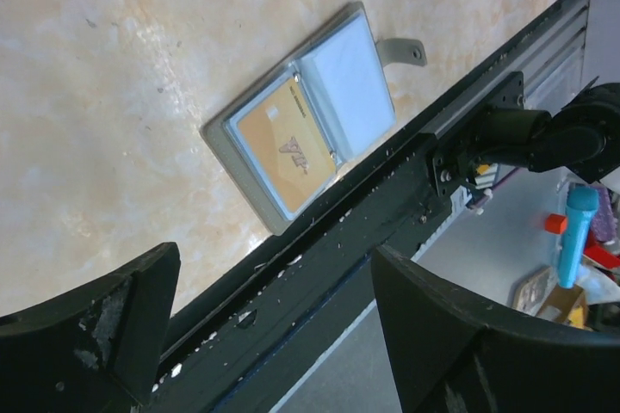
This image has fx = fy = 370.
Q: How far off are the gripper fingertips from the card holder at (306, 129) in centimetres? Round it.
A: approx. 14 cm
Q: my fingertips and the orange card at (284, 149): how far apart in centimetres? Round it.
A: approx. 13 cm
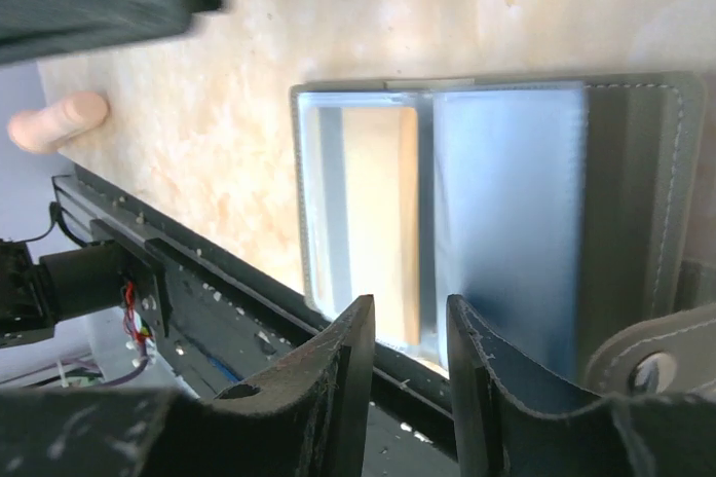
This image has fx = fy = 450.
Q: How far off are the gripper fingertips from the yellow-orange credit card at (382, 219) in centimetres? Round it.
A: approx. 3 cm
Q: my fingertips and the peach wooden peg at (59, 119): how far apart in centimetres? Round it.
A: approx. 43 cm
